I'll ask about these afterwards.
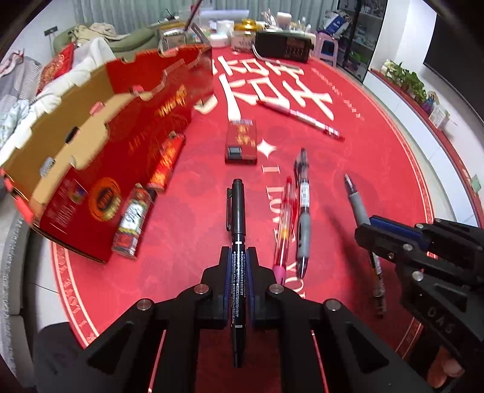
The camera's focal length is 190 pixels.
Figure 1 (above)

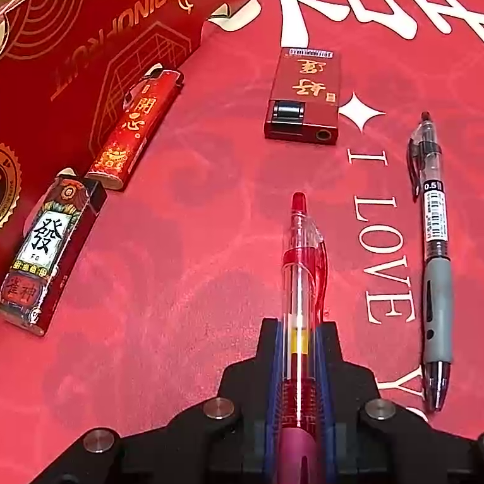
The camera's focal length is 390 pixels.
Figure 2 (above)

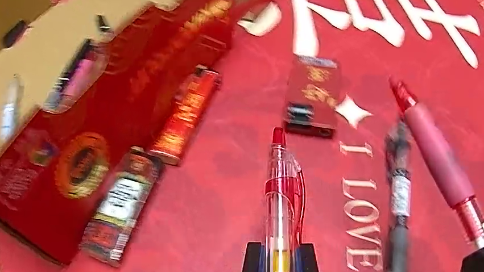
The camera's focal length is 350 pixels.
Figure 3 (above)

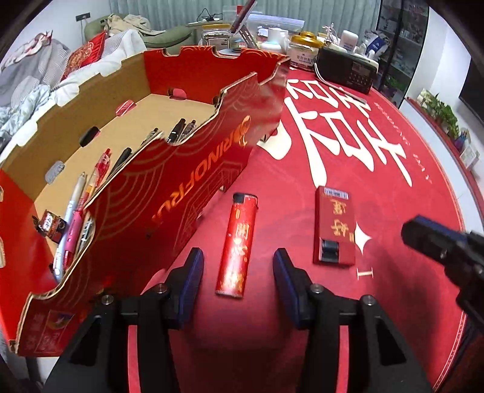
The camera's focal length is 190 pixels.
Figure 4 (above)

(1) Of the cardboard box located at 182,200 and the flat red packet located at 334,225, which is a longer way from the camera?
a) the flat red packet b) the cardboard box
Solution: a
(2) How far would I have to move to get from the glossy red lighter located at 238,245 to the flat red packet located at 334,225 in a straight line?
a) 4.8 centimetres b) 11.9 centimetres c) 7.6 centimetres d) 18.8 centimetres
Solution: c
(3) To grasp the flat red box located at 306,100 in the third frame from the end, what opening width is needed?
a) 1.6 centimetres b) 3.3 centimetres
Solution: b
